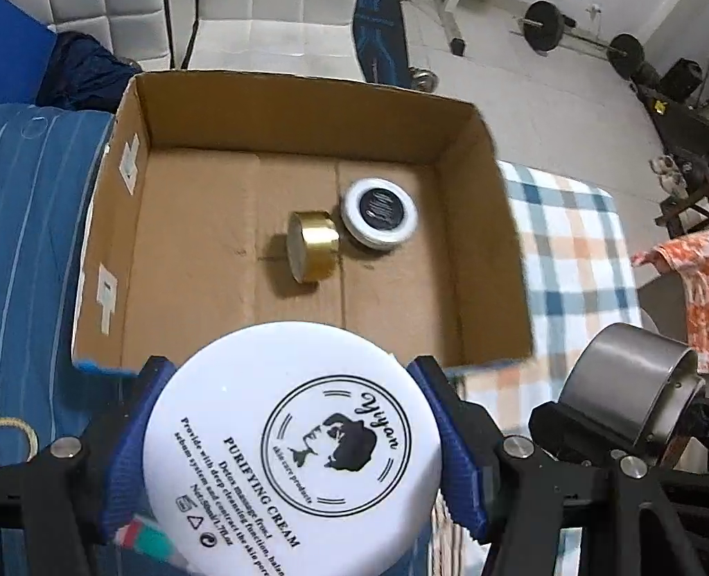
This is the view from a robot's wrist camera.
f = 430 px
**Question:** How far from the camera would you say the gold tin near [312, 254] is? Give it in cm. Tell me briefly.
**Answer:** Somewhere near 33.9 cm.

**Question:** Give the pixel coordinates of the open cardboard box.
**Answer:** [515, 278]

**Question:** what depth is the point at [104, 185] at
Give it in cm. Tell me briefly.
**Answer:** That's 26.5 cm.

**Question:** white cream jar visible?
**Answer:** Yes.

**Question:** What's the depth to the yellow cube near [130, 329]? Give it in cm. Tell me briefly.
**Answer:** I don't see a yellow cube.

